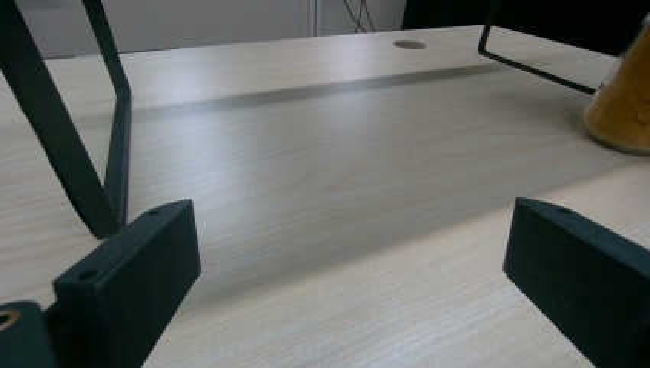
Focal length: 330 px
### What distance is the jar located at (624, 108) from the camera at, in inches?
13.1

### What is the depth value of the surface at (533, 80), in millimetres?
535

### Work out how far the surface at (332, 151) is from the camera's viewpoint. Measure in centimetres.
33.0

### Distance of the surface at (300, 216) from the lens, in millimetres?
252

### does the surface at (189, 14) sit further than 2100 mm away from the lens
no

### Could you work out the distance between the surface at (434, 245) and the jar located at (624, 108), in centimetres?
27.3

